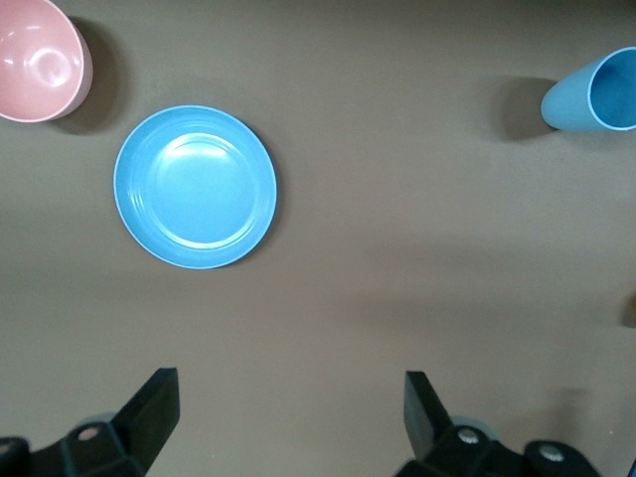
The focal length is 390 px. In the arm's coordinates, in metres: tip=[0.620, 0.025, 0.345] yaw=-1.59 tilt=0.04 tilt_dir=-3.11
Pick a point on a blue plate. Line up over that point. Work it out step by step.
Blue plate: pixel (195, 179)
Where the gripper would land: (309, 244)
Gap right in the image ≈ -0.143 m
Gap up in the image ≈ 0.086 m
Image right, in the arm's axes = (cos(yaw), sin(yaw)) = (cos(-1.59), sin(-1.59)) = (-0.019, -1.000)
Image up, in the arm's axes = (-sin(yaw), cos(yaw)) = (1.000, -0.019)
Move = gap right * image right + gap up * image up = -0.143 * (-0.019, -1.000) + 0.086 * (1.000, -0.019) = (0.089, 0.141) m
Goal = tip + move = (0.620, 0.025) + (0.089, 0.141) = (0.709, 0.166) m
Length of the move = sqrt(0.089^2 + 0.141^2) = 0.167 m
Already lined up (within 0.02 m)? 0.167 >= 0.02, so no
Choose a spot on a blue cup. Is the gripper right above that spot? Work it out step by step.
Blue cup: pixel (583, 99)
Where the gripper would land: (309, 244)
Gap right in the image ≈ 0.281 m
Gap up in the image ≈ 0.162 m
Image right, in the arm's axes = (cos(yaw), sin(yaw)) = (cos(-1.59), sin(-1.59)) = (-0.019, -1.000)
Image up, in the arm's axes = (-sin(yaw), cos(yaw)) = (1.000, -0.019)
Move = gap right * image right + gap up * image up = 0.281 * (-0.019, -1.000) + 0.162 * (1.000, -0.019) = (0.157, -0.284) m
Goal = tip + move = (0.620, 0.025) + (0.157, -0.284) = (0.777, -0.259) m
Length of the move = sqrt(0.157^2 + (-0.284)^2) = 0.325 m
Lined up (within 0.02 m)? 0.325 >= 0.02, so no
